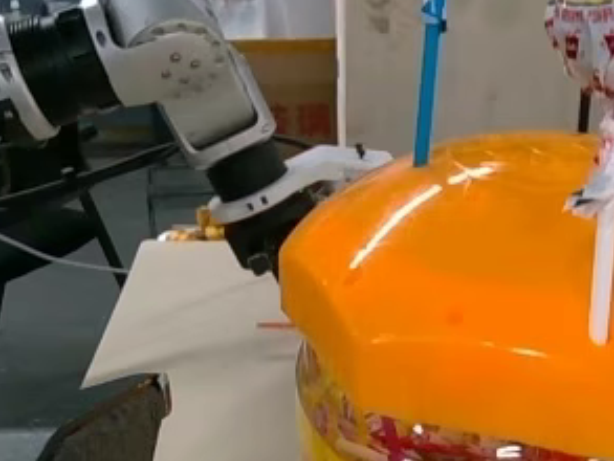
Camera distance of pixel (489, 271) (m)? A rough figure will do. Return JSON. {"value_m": 0.17}
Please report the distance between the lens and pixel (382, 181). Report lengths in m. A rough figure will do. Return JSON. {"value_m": 0.22}
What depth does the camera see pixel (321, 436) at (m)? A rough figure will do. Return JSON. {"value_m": 0.20}
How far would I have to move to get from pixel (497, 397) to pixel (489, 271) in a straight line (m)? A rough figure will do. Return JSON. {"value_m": 0.03}
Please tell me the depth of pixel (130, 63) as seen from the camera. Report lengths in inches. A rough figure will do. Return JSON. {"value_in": 17}
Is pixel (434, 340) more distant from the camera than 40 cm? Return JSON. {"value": false}
